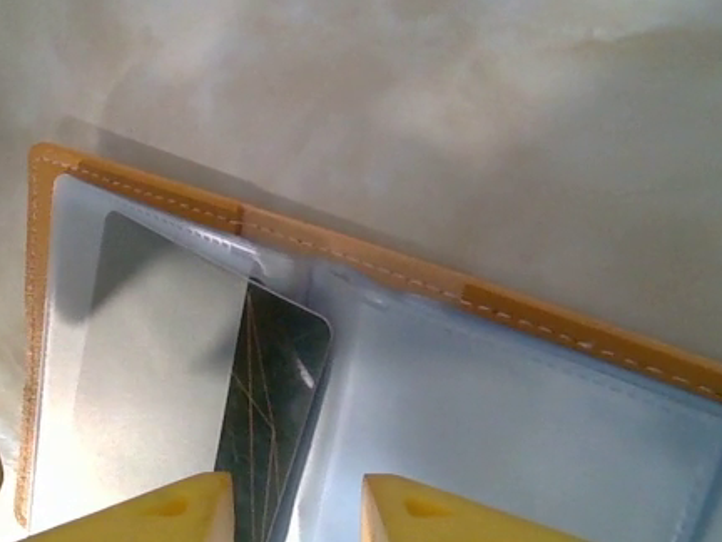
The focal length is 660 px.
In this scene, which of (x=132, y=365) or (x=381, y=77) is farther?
(x=132, y=365)

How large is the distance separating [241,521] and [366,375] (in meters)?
0.04

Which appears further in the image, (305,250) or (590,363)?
(305,250)

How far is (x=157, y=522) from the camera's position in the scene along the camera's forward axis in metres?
0.07

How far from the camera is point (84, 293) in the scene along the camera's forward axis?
0.465ft

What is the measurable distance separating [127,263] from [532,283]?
0.08 meters

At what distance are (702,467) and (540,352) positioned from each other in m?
0.03

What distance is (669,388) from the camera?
9.3 centimetres

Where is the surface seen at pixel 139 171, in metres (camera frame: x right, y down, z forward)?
(-0.048, -0.021, 0.137)

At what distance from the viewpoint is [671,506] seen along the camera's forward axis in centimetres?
9.5

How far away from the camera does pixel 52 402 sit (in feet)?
0.52

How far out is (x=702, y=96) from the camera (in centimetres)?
8.9

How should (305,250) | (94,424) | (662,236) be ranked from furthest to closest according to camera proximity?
1. (94,424)
2. (305,250)
3. (662,236)

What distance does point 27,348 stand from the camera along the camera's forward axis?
16.4 cm

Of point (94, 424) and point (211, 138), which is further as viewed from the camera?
point (94, 424)

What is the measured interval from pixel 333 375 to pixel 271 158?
41 mm

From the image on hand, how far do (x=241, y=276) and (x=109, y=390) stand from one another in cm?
4.9

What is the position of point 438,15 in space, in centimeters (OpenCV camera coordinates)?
(1.2, -4.0, 10.3)

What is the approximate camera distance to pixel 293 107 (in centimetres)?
11.8

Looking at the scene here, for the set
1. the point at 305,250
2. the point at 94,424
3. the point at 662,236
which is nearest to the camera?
the point at 662,236

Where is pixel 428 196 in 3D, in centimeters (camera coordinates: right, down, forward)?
(1.1, -1.2, 10.8)

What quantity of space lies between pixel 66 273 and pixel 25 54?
0.180 feet

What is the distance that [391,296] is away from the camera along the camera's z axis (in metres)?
0.11
